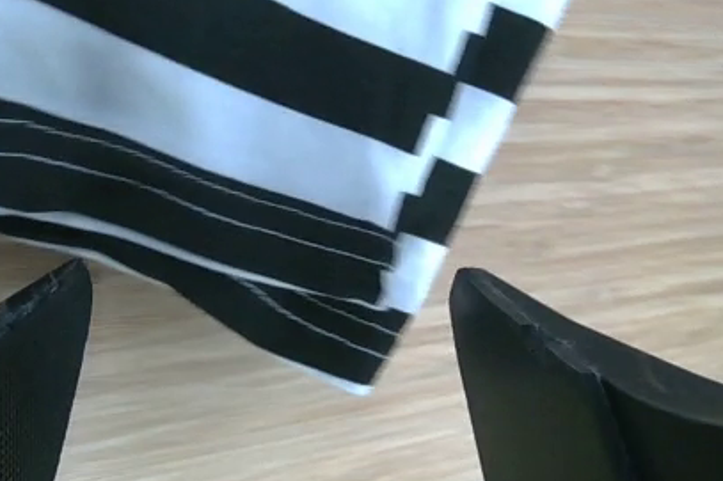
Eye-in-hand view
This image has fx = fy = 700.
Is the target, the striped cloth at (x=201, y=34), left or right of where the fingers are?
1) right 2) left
2
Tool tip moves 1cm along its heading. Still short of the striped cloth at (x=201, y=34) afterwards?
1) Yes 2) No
1
